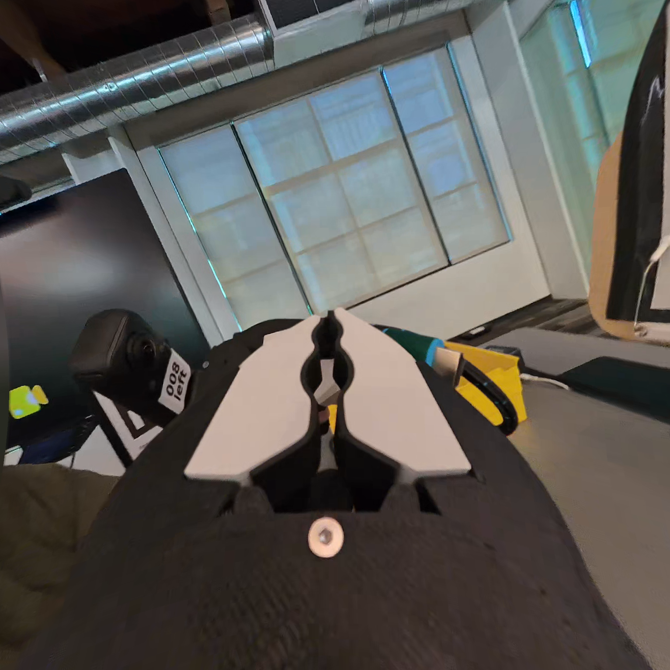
Estimate the distance from the camera to the spot at pixel [426, 237]. [m]
=> 3.07 m
How far is the spot at pixel [152, 121] located from the spot at pixel [557, 577] (m)?
=> 3.48 m
What's the distance to the spot at pixel [152, 121] from the camera position (m)?
=> 2.50 m
Could you estimate how far the spot at pixel [101, 485] is from the camera (m)?
=> 0.35 m
What's the camera depth reading for the spot at pixel [180, 177] (m)?
=> 2.72 m
